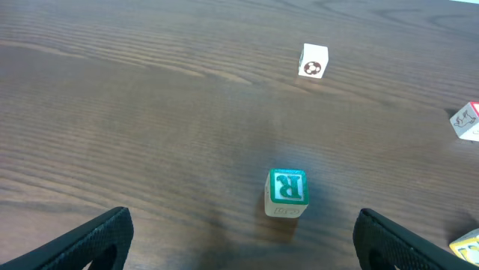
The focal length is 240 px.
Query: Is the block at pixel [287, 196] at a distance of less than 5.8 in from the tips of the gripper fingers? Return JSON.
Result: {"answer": true}
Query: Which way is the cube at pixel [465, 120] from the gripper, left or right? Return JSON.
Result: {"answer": "right"}
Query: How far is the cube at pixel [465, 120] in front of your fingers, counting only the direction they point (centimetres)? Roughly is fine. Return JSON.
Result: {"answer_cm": 18}
